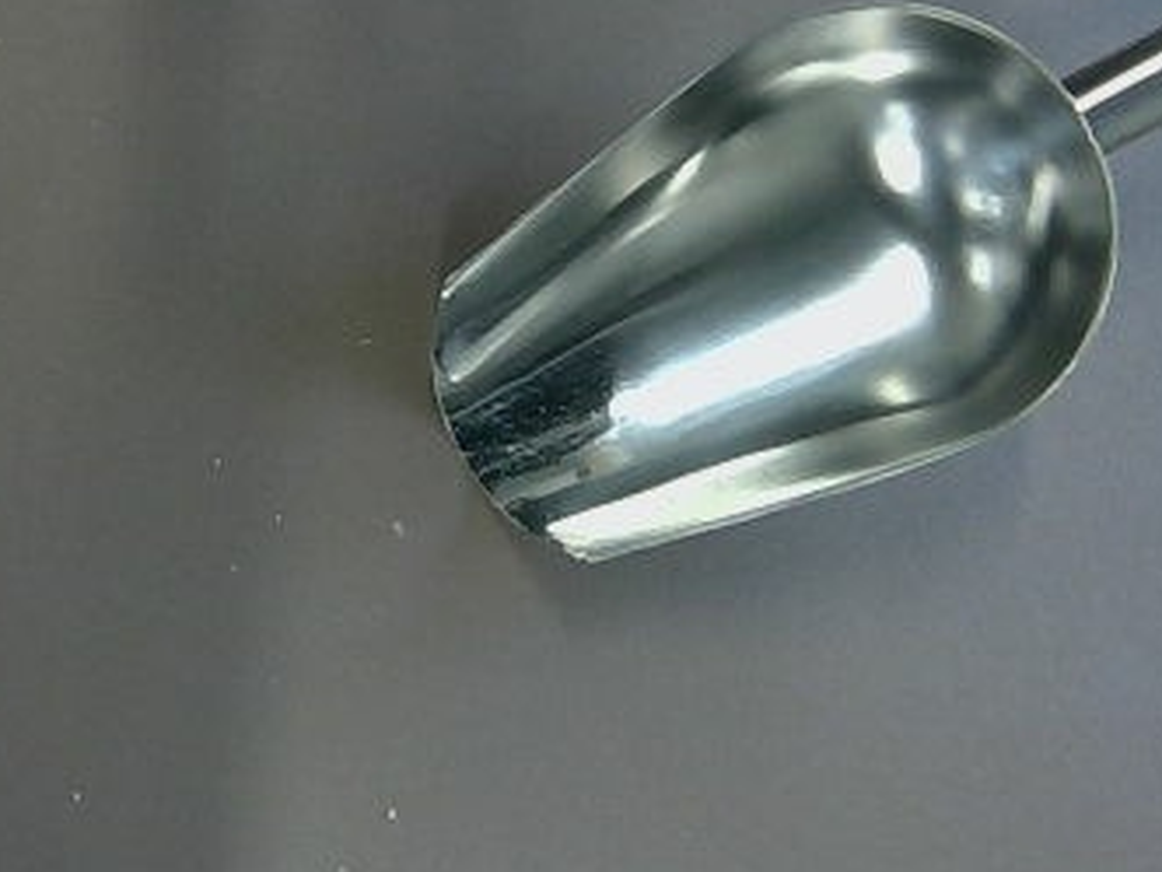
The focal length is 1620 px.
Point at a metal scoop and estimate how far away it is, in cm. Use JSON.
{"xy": [785, 274], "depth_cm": 34.9}
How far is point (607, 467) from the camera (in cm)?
35.8
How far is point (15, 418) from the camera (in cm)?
37.0
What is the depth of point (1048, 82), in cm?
32.8
